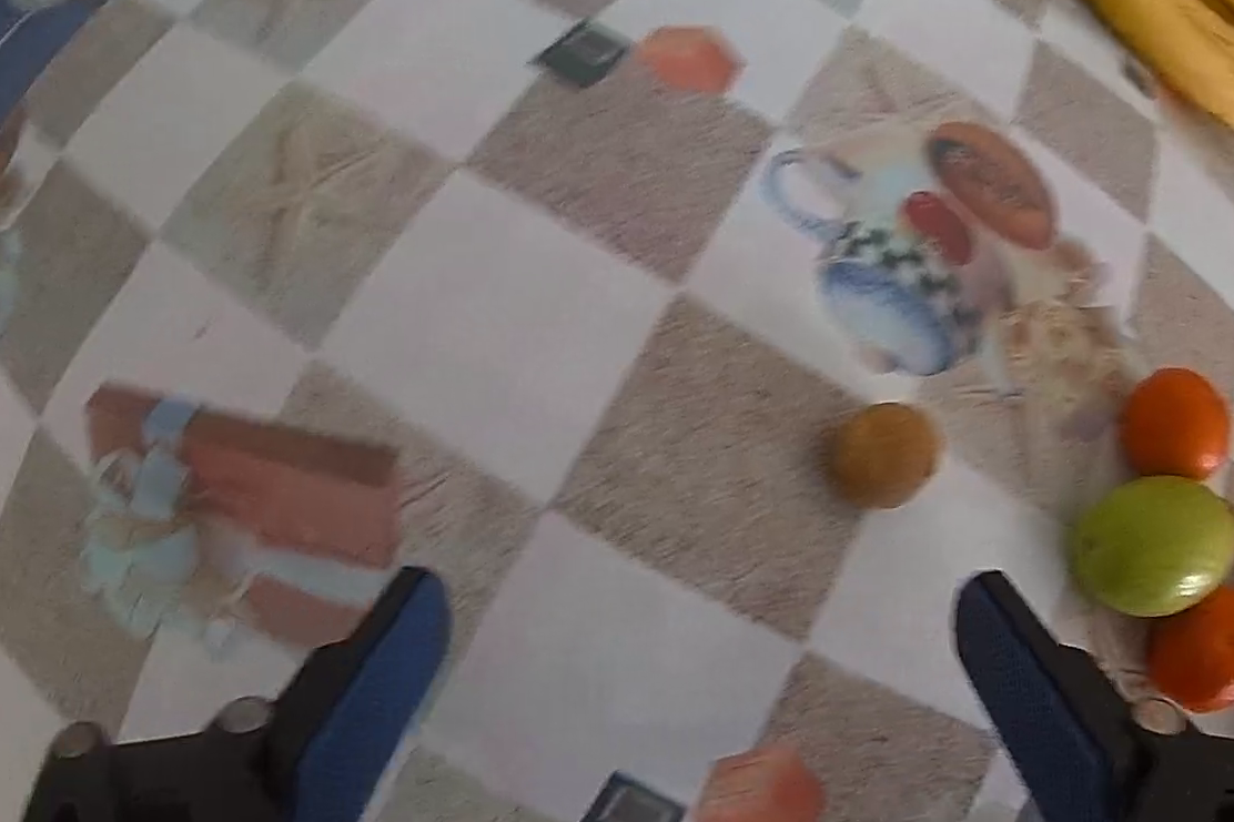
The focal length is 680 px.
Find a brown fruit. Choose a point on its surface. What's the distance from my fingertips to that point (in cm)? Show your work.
Where the fingertips would meet: at (696, 557), depth ~ 13.1 cm
Brown fruit: at (887, 454), depth ~ 14.4 cm
Forward = object depth - fingertip depth = 14.4 - 13.1 = 1.3 cm
Right of the fingertips ~ 4.1 cm
Down from the fingertips ~ -1.9 cm
Distance = sqrt(forward**2 + right**2 + down**2) = sqrt(1.3**2 + 4.1**2 + (-1.9)**2) = 4.7 cm
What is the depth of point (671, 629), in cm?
14.1
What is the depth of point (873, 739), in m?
0.143
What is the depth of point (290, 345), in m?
0.140
